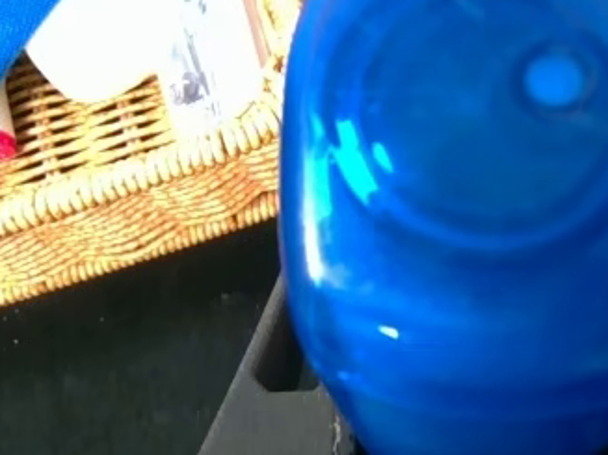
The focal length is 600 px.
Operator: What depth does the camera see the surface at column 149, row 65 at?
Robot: Roughly 210mm from the viewpoint.
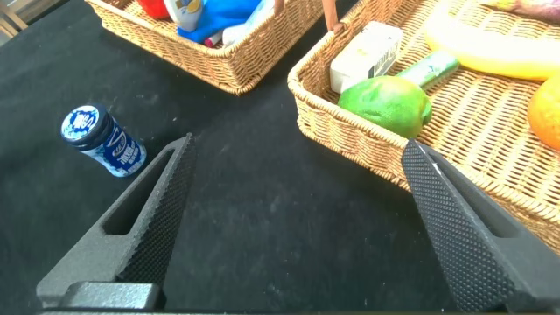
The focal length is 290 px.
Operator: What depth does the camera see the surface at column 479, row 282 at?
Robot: Roughly 75mm from the viewpoint.
